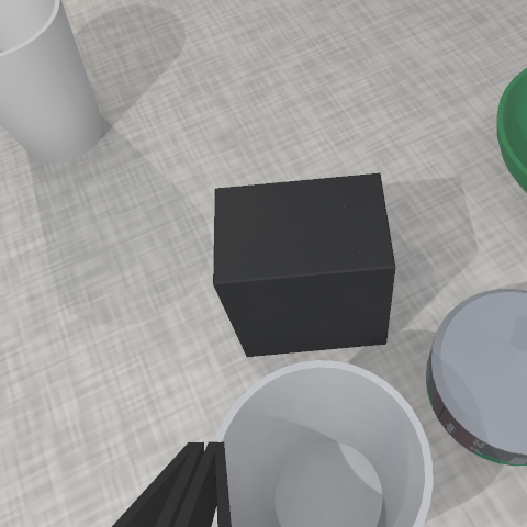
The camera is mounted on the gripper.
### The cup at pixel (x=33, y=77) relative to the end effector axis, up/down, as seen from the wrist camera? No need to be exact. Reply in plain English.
It's 11cm up.

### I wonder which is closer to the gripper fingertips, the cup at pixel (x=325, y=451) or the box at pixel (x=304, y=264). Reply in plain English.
It's the box that's closer.

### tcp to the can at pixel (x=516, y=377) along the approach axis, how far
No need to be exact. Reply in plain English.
Around 16cm to go.

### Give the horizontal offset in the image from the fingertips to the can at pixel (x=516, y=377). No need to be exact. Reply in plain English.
Just about 12cm right.

